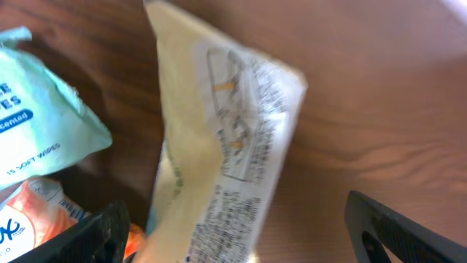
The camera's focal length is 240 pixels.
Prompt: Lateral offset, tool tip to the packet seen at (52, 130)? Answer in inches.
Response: 3.2 in left

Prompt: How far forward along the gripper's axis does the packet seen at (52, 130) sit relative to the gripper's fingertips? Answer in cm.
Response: Around 2.6 cm

